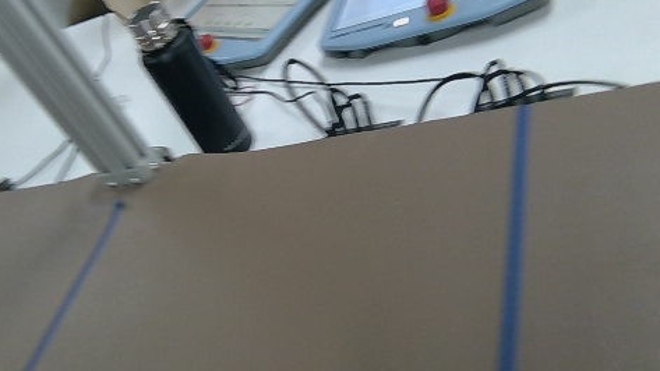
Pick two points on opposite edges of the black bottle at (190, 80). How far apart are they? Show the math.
Actual size: about 6.4 cm
Opposite edges: (166, 95), (212, 67)
Apparent size = sqrt((212 - 166)^2 + (95 - 67)^2) = 54 px
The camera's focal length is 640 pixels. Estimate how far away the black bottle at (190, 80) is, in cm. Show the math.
Depth = focal length * actual size / apparent size = 640 * 6.4 / 54 = 75.9 cm
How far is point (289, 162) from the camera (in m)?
0.588
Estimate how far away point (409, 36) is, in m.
0.806
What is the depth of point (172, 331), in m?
0.499
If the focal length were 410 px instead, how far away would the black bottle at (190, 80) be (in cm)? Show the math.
Depth = focal length * actual size / apparent size = 410 * 6.4 / 54 = 48.6 cm
